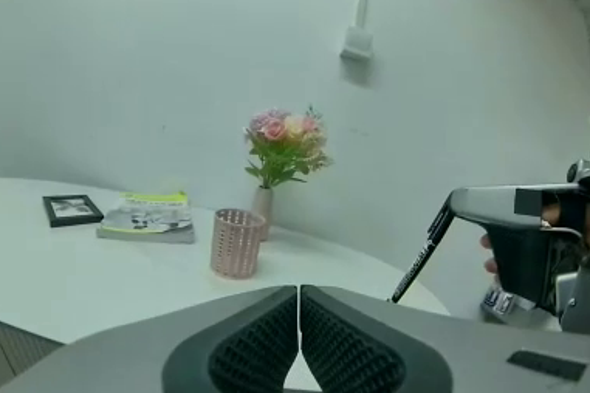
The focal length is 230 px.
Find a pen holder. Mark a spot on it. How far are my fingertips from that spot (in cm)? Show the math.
Where the fingertips would meet: at (315, 282), depth: about 11.0 cm
Pen holder: at (239, 243), depth: about 37.0 cm
Ahead = object depth - fingertip depth = 37.0 - 11.0 = 26.0 cm
Right of the fingertips: about -10.7 cm
Down from the fingertips: about 5.9 cm
Straight-line distance = sqrt(ahead^2 + right^2 + down^2) = sqrt(26.0^2 + (-10.7)^2 + 5.9^2) = 28.7 cm
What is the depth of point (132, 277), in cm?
29.5
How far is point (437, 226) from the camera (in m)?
0.190
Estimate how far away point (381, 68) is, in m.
0.705
